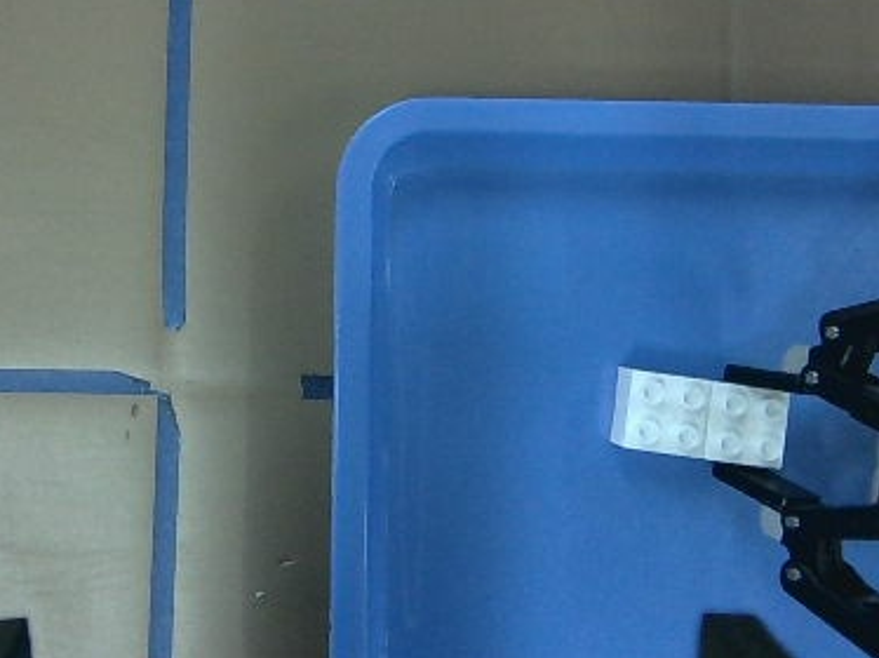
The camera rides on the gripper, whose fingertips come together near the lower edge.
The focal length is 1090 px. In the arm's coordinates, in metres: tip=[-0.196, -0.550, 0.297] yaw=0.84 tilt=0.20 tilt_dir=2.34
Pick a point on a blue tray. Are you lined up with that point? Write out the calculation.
Blue tray: pixel (527, 567)
Where the gripper would land: (312, 437)
Gap right in the picture: about 0.089 m
Gap up in the picture: about -0.056 m
Picture right, in the arm's axes = (cos(yaw), sin(yaw)) = (cos(0.84), sin(0.84)) = (0.667, 0.745)
Picture up, in the arm's axes = (-sin(yaw), cos(yaw)) = (-0.745, 0.667)
Move = gap right * picture right + gap up * picture up = 0.089 * (0.667, 0.745) + (-0.056) * (-0.745, 0.667) = (0.101, 0.029) m
Goal = tip + move = (-0.196, -0.550) + (0.101, 0.029) = (-0.095, -0.521) m
Distance to move = sqrt(0.101^2 + 0.029^2) = 0.105 m
Lined up (within 0.02 m)? 0.105 >= 0.02, so no
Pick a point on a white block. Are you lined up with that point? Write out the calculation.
White block: pixel (668, 414)
Where the gripper would land: (312, 437)
Gap right in the picture: about 0.144 m
Gap up in the picture: about 0.008 m
Picture right, in the arm's axes = (cos(yaw), sin(yaw)) = (cos(0.84), sin(0.84)) = (0.667, 0.745)
Picture up, in the arm's axes = (-sin(yaw), cos(yaw)) = (-0.745, 0.667)
Move = gap right * picture right + gap up * picture up = 0.144 * (0.667, 0.745) + 0.008 * (-0.745, 0.667) = (0.090, 0.113) m
Goal = tip + move = (-0.196, -0.550) + (0.090, 0.113) = (-0.106, -0.437) m
Distance to move = sqrt(0.090^2 + 0.113^2) = 0.144 m
Lined up (within 0.02 m)? 0.144 >= 0.02, so no
